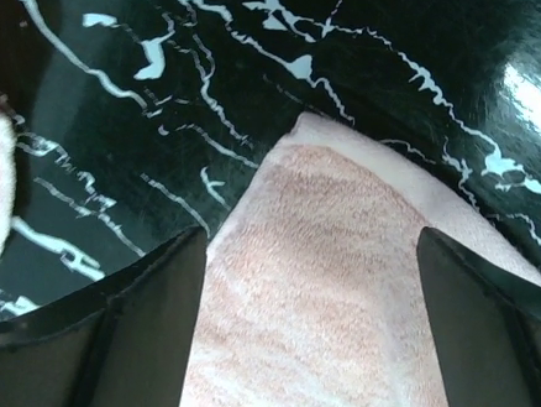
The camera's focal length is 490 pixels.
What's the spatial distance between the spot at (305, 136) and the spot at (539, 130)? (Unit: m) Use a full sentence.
The distance of the spot at (305, 136) from the spot at (539, 130) is about 0.073 metres.
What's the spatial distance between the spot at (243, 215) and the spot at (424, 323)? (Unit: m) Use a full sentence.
The distance of the spot at (243, 215) from the spot at (424, 323) is about 0.081 metres.
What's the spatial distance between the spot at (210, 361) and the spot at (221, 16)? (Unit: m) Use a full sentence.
The distance of the spot at (210, 361) from the spot at (221, 16) is about 0.159 metres.
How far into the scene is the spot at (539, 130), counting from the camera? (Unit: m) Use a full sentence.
The spot at (539, 130) is at a depth of 0.140 metres.
